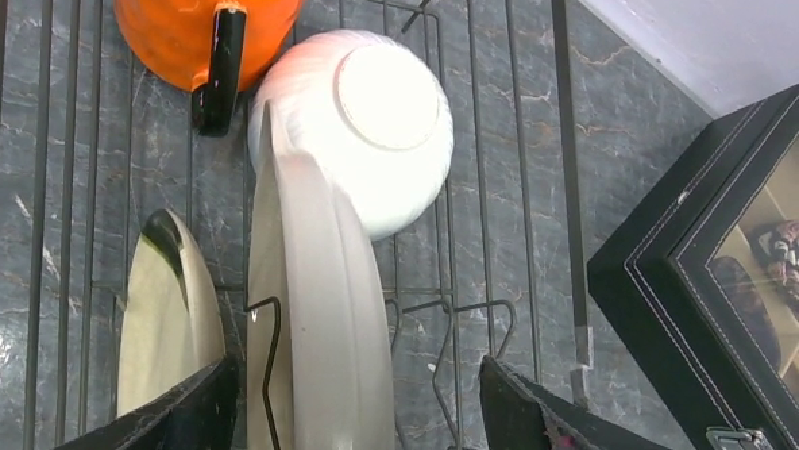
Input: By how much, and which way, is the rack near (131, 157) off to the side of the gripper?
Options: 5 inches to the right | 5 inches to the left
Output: 5 inches to the left
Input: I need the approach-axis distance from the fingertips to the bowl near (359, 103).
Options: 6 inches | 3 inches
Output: 6 inches
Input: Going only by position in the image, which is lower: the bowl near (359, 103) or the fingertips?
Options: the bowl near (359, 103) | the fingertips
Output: the fingertips
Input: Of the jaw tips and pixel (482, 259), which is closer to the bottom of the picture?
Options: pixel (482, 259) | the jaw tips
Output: the jaw tips
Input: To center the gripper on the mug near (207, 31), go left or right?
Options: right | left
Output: left
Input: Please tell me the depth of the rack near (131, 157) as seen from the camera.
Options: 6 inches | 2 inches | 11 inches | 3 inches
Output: 11 inches
